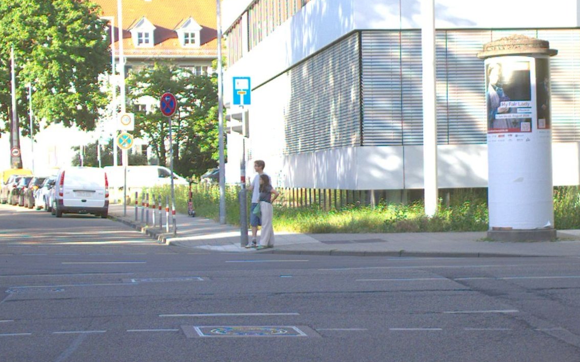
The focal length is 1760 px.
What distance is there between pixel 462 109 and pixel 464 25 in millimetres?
2225

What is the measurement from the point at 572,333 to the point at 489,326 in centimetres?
96

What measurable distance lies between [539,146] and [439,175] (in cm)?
1108

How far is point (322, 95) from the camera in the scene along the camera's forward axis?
194 ft

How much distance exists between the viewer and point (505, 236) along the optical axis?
36.5 meters

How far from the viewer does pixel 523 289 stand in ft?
73.0

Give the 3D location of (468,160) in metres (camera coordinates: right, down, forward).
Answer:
(4.80, -0.55, 47.19)

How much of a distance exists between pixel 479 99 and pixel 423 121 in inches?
64.2

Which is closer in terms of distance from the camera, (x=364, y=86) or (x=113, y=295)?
(x=113, y=295)

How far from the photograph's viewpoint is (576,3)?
156 ft

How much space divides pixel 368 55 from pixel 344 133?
616 centimetres

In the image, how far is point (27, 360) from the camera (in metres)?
14.5

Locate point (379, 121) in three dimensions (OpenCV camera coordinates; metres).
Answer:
(2.40, -1.59, 47.01)

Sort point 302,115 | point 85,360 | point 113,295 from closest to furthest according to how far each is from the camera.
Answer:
point 85,360
point 113,295
point 302,115

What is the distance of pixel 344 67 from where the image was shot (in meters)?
53.3

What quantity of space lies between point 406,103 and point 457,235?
9365 millimetres

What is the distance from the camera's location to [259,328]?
17.0 meters

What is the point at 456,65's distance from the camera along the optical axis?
4727 cm

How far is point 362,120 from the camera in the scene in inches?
1955

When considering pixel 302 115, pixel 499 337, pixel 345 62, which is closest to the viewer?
pixel 499 337

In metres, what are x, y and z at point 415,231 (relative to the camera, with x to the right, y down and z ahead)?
(2.84, 1.13, 39.85)

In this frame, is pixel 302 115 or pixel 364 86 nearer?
pixel 364 86

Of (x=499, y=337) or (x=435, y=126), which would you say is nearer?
(x=499, y=337)
